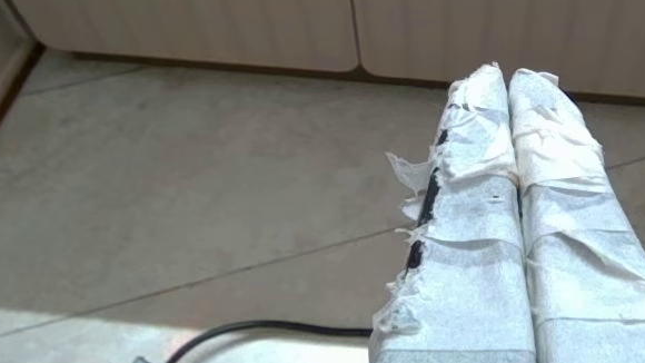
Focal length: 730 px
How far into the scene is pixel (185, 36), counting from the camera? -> Approx. 94.8 cm
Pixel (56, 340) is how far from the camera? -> Approx. 84.4 cm
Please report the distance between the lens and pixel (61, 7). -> Approx. 94.4 cm
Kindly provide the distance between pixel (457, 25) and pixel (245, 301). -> Approx. 39.2 cm
